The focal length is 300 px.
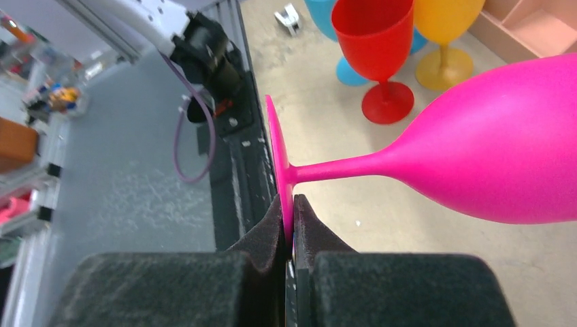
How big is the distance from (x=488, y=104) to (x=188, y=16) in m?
0.432

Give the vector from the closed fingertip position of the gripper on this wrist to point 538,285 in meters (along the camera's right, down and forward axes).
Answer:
(0.245, 0.101, 0.141)

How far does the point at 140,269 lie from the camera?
0.108 feet

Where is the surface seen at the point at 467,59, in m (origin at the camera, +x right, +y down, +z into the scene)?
(0.243, -0.152, 0.408)

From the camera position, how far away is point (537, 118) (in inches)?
4.31

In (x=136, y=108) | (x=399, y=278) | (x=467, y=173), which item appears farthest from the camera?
(x=136, y=108)

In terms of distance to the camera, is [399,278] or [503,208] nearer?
[399,278]

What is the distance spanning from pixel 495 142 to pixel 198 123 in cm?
52.4

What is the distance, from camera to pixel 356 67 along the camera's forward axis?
33.7 cm

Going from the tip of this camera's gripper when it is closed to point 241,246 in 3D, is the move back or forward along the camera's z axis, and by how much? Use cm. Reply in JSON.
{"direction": "back", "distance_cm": 6.8}

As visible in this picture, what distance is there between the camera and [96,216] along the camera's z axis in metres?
0.568

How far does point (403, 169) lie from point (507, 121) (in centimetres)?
4.3

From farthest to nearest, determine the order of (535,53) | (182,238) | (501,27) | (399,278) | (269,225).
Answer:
1. (182,238)
2. (501,27)
3. (535,53)
4. (269,225)
5. (399,278)

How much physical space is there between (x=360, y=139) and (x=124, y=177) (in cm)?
46.1

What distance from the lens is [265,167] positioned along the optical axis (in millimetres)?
468

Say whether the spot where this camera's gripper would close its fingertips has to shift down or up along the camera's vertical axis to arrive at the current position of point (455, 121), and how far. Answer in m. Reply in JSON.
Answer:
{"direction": "up", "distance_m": 0.034}

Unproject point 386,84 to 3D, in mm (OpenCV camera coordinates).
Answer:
(125, -113, 396)

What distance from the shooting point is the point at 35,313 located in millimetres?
531

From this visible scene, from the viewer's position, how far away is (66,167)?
677 millimetres

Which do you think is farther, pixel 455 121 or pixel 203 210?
pixel 203 210

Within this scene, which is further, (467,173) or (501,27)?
(501,27)

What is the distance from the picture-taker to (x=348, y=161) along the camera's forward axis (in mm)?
136

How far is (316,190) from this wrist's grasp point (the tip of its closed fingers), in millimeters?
276

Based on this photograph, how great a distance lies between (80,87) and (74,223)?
16.68 inches

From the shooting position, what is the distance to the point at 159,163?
559 mm

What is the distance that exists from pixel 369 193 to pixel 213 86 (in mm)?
317

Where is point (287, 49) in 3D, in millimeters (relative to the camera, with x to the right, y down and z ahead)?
(-12, -226, 561)
